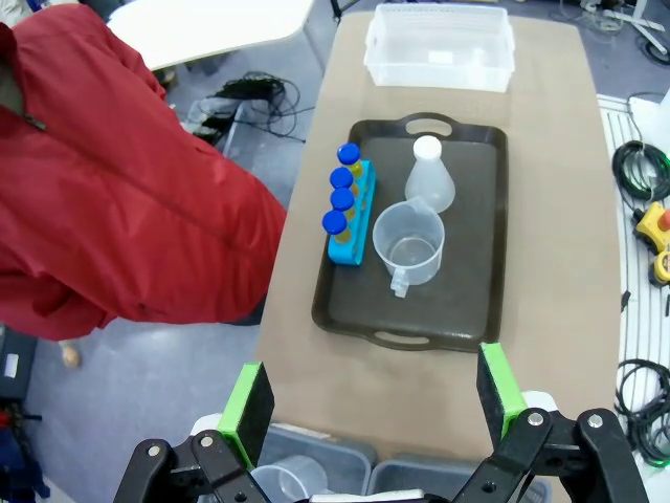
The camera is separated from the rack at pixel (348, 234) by 22.5 inches.
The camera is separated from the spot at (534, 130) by 24.5 inches.
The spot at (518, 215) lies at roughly 23.0 inches from the camera.
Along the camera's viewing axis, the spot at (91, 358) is 70.9 inches out.
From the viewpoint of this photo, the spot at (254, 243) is 30.4 inches away.
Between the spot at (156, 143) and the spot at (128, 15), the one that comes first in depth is the spot at (156, 143).
